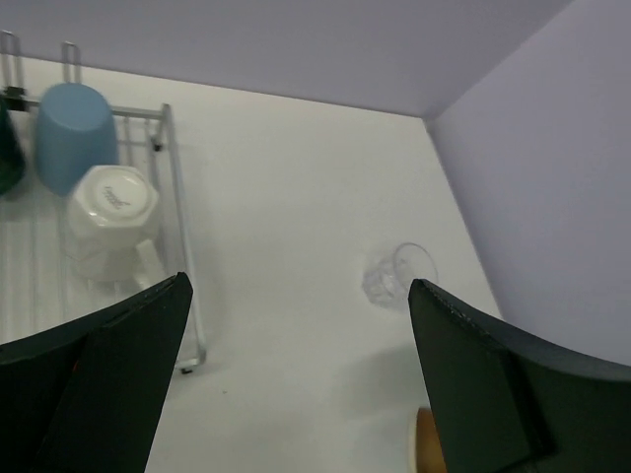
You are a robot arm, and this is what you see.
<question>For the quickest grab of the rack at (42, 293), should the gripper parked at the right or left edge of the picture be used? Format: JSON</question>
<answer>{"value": "left"}</answer>
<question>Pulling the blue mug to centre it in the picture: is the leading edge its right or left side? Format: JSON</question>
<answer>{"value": "right"}</answer>
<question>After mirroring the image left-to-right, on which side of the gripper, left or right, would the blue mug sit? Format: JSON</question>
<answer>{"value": "right"}</answer>
